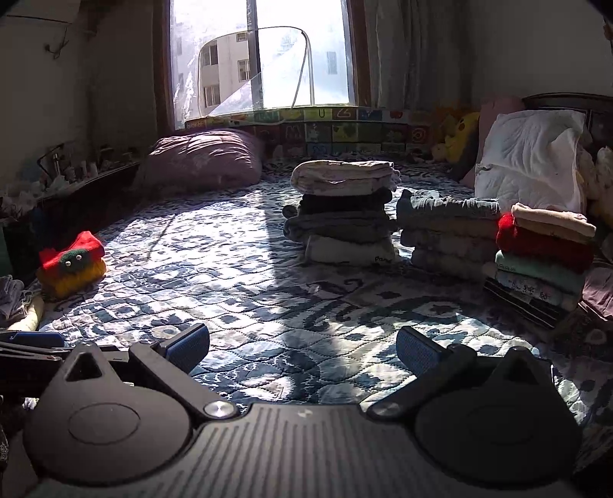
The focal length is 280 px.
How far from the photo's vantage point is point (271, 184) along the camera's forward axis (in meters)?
1.43

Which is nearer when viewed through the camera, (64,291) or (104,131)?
(64,291)

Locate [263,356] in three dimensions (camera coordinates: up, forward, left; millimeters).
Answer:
(-142, 397, 56)

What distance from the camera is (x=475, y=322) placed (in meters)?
0.41

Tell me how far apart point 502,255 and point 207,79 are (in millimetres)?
2016

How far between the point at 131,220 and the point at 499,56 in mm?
2180

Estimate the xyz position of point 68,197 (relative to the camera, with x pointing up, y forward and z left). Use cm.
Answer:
(32.6, 112.4, 125.9)

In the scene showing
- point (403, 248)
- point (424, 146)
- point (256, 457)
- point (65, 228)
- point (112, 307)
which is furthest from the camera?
point (424, 146)

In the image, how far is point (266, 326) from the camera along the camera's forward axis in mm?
460

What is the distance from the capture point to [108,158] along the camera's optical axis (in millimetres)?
1798

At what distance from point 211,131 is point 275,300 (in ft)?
4.84

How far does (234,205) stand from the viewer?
1141 millimetres

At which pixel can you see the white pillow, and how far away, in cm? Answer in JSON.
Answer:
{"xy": [536, 161], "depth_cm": 61.4}

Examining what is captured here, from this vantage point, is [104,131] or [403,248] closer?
[403,248]

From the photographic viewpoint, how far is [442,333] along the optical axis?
402 millimetres

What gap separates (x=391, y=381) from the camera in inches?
13.24

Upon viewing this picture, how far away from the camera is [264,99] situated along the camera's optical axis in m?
1.71

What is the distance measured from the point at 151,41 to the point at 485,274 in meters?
2.44
